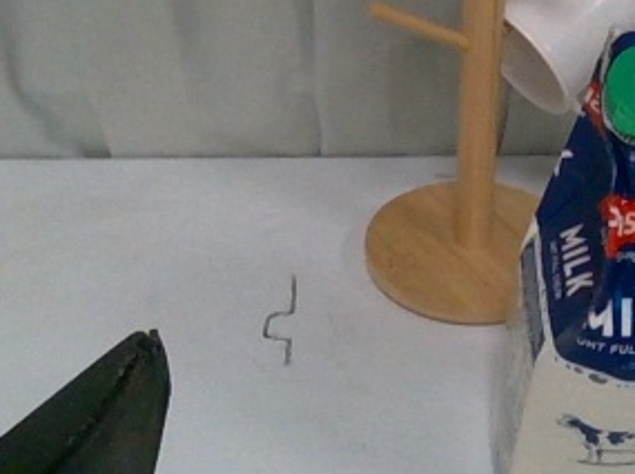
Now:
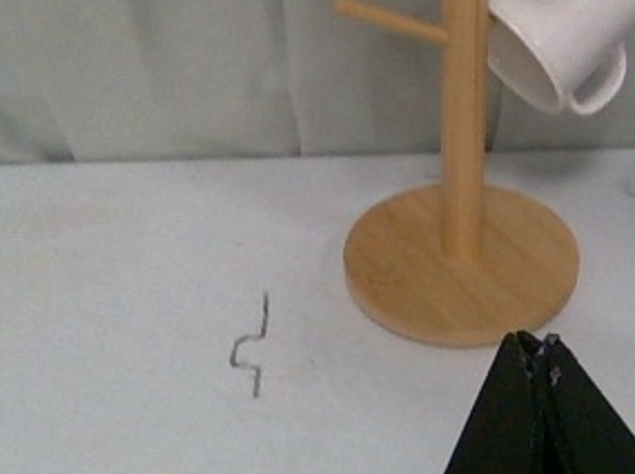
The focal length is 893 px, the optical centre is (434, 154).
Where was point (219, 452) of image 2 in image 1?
[256, 411]
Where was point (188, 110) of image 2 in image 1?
[220, 109]
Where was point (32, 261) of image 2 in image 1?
[76, 244]
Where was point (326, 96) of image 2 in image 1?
[348, 99]
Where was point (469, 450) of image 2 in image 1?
on the gripper
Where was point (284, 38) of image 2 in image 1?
[312, 44]
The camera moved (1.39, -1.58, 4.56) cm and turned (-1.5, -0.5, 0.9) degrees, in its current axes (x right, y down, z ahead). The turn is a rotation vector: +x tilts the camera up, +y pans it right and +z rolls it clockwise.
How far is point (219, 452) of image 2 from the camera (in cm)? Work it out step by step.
In image 1: (256, 411)
Lens distortion: small
With the camera's turn undone = (256, 411) rotated by (1.5, 0.5, -0.9) degrees = (269, 388)
Parallax in y = 388 - 452 = -64 px
Pixels from centre = 388 - 154 = 234 px
Depth = (focal length × move down - pixels from centre × move ahead) / parallax = (893 × (-1.58) - 234 × 4.56) / (-64) = (-1410.94 - 1067.04) / (-64) = -2477.98 / (-64) = 38.7 cm
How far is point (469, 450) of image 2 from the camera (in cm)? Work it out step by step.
In image 1: it moves with the camera, so can't triangulate
Estimated depth ≈ 7.8 cm
